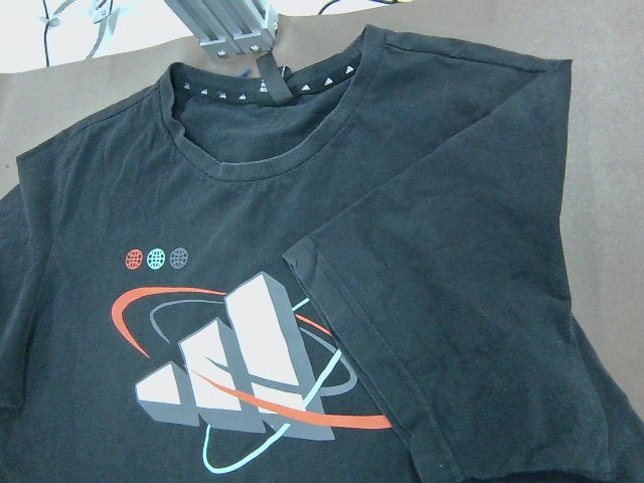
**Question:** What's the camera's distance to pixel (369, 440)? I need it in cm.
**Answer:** About 30.0 centimetres

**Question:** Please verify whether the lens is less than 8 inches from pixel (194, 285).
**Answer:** No

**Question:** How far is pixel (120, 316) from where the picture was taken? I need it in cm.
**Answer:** About 39.0 centimetres

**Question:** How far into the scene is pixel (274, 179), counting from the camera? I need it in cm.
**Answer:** About 37.1 centimetres

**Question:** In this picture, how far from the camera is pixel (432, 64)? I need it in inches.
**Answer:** About 13.8 inches

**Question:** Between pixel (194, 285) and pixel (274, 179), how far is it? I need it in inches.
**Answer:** About 4.2 inches

